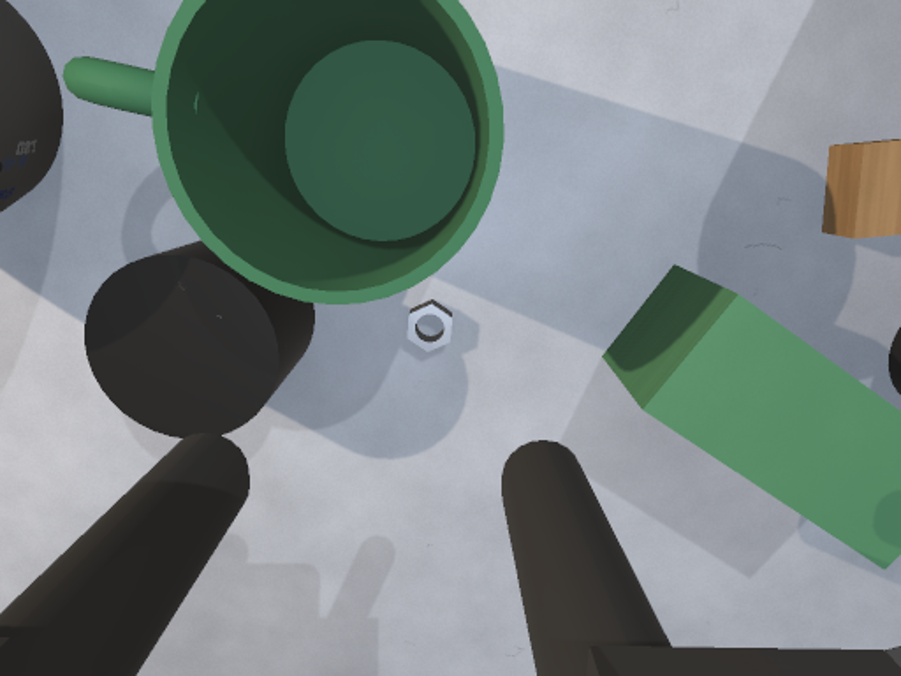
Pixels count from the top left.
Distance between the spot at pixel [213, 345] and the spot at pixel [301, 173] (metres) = 0.069
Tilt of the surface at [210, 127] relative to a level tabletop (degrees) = 90
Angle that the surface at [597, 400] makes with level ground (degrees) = 0
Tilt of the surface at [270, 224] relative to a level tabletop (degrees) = 90
